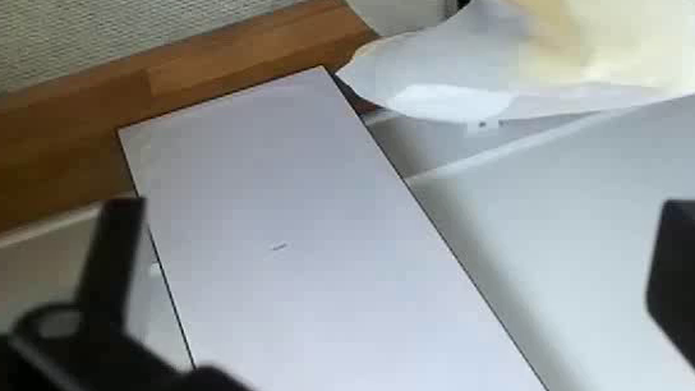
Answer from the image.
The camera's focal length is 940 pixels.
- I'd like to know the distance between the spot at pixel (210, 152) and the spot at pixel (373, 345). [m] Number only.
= 0.410
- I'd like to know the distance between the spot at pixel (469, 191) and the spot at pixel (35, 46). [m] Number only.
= 0.646
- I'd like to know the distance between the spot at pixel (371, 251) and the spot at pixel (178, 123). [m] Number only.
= 0.398
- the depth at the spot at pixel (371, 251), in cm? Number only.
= 117.6
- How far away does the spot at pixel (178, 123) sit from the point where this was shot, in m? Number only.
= 1.393
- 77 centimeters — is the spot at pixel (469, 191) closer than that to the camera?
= no
